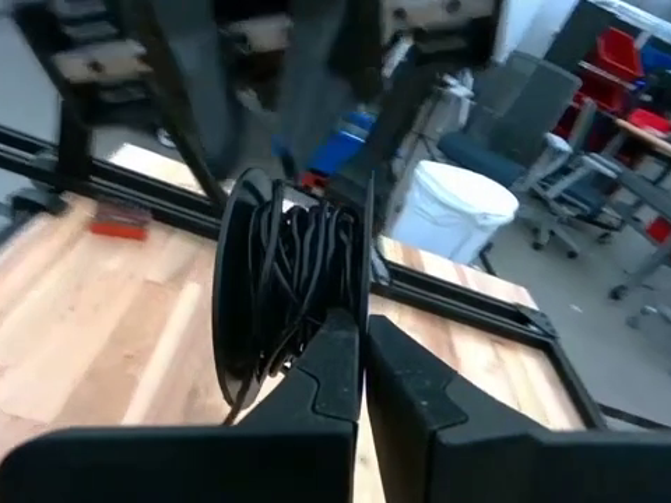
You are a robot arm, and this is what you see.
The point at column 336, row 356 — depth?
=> Approximately 0.079 m.
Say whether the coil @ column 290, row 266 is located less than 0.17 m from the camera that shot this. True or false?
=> true
